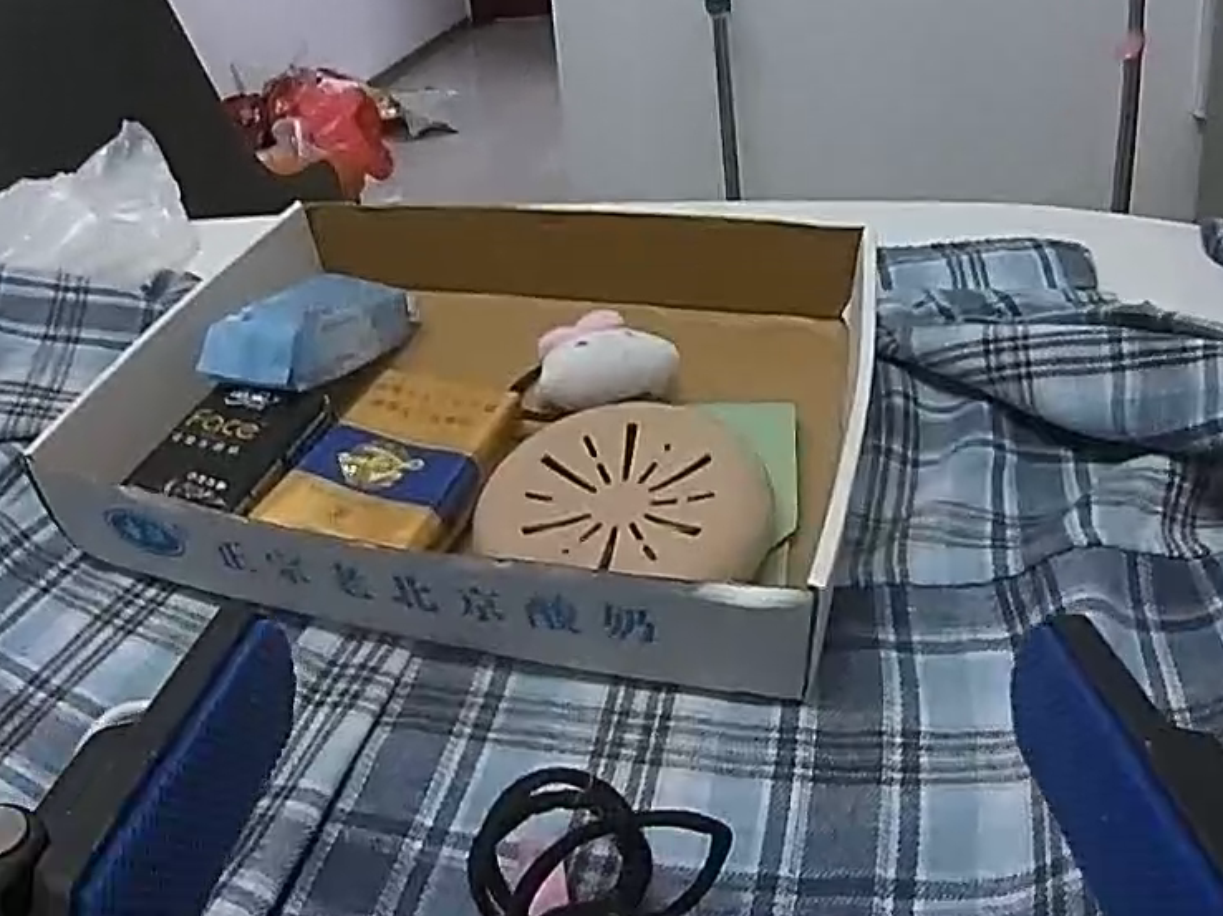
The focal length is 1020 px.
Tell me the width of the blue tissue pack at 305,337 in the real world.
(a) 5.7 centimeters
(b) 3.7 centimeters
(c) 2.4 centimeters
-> (b) 3.7 centimeters
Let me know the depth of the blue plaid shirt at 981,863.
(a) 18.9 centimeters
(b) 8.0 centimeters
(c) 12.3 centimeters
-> (a) 18.9 centimeters
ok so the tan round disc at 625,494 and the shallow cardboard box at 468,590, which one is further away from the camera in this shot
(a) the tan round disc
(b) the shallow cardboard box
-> (a) the tan round disc
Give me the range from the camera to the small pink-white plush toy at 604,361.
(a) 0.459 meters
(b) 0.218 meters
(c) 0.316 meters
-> (c) 0.316 meters
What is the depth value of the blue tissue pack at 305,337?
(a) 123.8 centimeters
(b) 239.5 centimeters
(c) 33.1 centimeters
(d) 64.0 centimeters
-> (c) 33.1 centimeters
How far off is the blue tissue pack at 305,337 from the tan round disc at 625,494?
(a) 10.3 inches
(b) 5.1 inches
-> (b) 5.1 inches
